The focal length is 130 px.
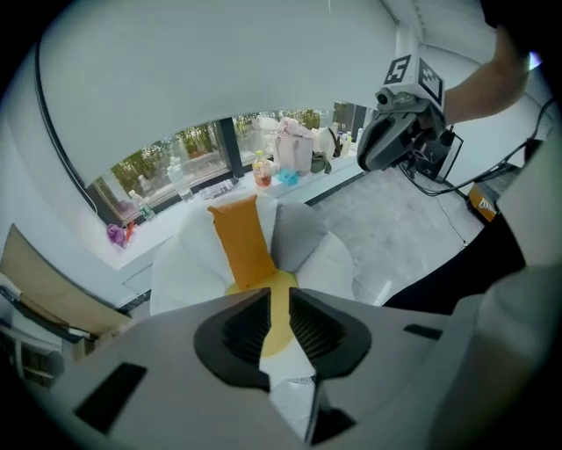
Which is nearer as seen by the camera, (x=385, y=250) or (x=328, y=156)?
(x=328, y=156)

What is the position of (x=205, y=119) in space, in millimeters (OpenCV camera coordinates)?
(-392, -545, 525)

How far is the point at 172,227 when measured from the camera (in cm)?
59.1

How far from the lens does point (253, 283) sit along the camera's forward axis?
537 mm

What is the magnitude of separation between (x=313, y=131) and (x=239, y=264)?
1046 mm

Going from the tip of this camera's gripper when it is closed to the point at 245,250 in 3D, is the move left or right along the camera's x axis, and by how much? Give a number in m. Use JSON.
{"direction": "left", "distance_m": 0.150}

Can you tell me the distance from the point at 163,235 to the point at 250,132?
949 mm

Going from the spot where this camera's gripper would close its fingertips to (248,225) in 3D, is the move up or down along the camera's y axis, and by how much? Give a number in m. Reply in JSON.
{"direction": "up", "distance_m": 0.049}

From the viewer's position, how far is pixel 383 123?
0.145m

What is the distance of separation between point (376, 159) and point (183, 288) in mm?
707

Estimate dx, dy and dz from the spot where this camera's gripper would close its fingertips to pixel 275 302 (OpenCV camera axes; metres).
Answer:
(-0.034, 0.279, 0.402)

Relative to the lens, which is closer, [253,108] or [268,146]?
[253,108]

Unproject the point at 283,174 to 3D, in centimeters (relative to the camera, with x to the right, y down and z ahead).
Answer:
(1.1, -33.3, 85.5)

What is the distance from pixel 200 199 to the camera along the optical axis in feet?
2.311

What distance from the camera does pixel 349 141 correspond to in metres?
1.074

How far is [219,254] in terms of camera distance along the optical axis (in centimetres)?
54.8

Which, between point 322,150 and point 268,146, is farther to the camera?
point 268,146

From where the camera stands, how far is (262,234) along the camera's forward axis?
1.755 feet

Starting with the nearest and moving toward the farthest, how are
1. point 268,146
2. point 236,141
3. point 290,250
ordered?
point 290,250, point 236,141, point 268,146

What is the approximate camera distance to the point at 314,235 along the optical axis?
593 millimetres

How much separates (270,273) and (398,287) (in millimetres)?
1475

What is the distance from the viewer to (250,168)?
0.931 metres

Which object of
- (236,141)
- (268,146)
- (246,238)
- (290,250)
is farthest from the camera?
(268,146)

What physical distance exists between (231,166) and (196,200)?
12.52 inches

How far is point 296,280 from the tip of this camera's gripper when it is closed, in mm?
516

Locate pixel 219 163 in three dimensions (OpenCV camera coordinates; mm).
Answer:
(-478, -469, 909)

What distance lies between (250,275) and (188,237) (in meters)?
0.312
